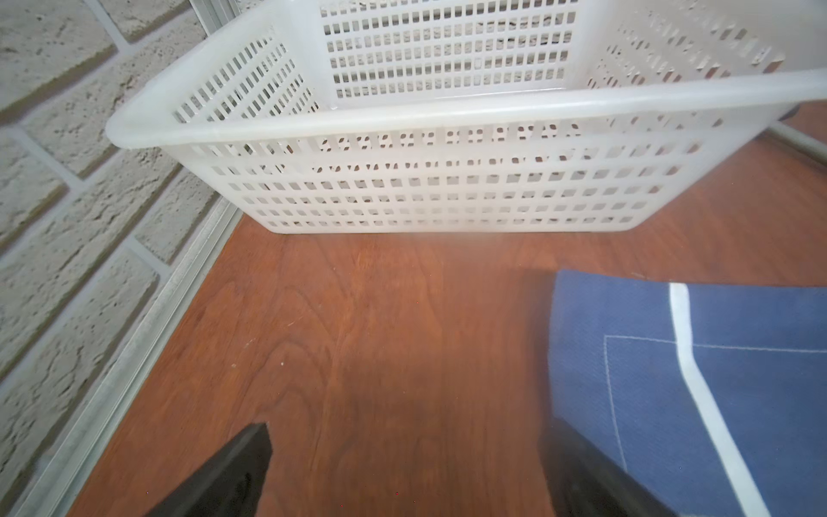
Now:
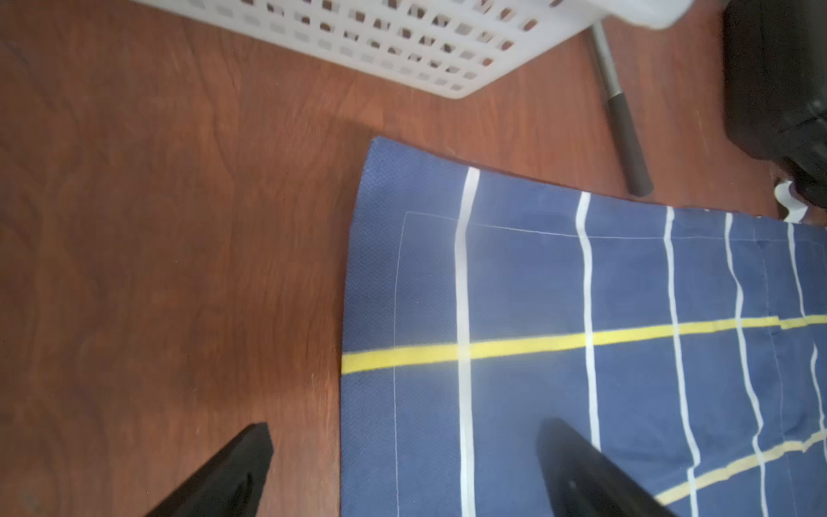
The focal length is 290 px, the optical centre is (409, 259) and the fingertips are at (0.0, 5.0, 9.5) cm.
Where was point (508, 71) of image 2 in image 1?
[678, 193]
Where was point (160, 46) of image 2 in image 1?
[398, 251]
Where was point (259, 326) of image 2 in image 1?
[468, 459]
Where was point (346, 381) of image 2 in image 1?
out of view
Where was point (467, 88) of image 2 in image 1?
[636, 218]
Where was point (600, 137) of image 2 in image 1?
out of view
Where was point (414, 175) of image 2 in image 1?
[605, 298]
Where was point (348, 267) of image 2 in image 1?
[551, 396]
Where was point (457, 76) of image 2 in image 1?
[624, 210]
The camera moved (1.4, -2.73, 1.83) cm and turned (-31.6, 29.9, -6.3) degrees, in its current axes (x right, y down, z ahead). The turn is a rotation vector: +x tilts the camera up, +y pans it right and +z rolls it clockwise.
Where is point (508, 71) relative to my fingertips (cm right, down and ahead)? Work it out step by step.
Same point in image 1: (678, 193)
Lens distortion: small, but non-square pixels can throw off triangulation
Depth by eye: about 14.8 cm
Right of the camera: about 5.0 cm
Down from the camera: about -9.0 cm
Offset = (right, down, depth) - fingertips = (5.0, -9.0, 14.8) - (0.0, 5.0, 9.5) = (5.0, -14.0, 5.3) cm
Between the fingers? no
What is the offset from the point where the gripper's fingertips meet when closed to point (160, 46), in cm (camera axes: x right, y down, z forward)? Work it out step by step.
Same point in image 1: (398, 251)
Lens distortion: small
Without the rotation = (398, 251) rotated by (31.6, -29.9, 6.3) degrees = (213, 30)
Disparity in x = 213 - 160 = 53 px
Pixels from centre = 213 - 409 = -196 px
Depth = (focal length * move right - pixels from centre * move ahead) / disparity = (290 * 1.4 - (-196) * 1.83) / 53 = (406 - (-358.68)) / 53 = 764.68 / 53 = 14.4 cm
Right of the camera: about -12.4 cm
Down from the camera: about -10.0 cm
Offset = (right, down, depth) - fingertips = (-12.4, -10.0, 14.4) - (0.0, 5.0, 9.5) = (-12.4, -15.0, 4.9) cm
Between the fingers? no
